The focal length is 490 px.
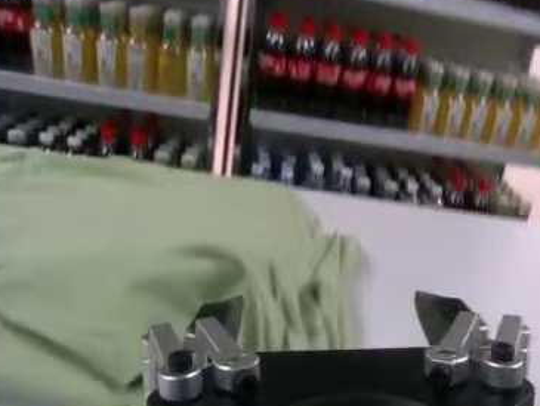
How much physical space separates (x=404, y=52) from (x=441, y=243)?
97.9 centimetres

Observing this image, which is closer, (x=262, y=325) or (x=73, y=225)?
(x=262, y=325)

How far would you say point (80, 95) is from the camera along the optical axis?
132.1 centimetres

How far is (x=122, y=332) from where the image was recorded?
0.270 meters

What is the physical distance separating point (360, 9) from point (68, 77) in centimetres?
84.6

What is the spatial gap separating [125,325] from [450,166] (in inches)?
56.21

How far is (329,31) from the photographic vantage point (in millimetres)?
1301

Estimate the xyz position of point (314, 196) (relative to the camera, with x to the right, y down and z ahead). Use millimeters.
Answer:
(48, -7, 519)

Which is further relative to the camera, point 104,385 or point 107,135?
point 107,135

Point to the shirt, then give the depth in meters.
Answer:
(58, 251), 0.341 meters

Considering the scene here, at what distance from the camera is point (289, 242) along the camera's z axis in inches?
15.39

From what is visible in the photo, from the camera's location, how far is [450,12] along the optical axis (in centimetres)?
124.3

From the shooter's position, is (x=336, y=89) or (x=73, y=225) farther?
(x=336, y=89)

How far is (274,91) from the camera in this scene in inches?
52.36

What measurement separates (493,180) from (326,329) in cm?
137.4

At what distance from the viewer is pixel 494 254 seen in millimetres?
431

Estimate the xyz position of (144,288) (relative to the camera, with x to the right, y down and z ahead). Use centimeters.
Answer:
(-7.4, 5.1, 30.3)

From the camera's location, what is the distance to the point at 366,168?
154.5 cm
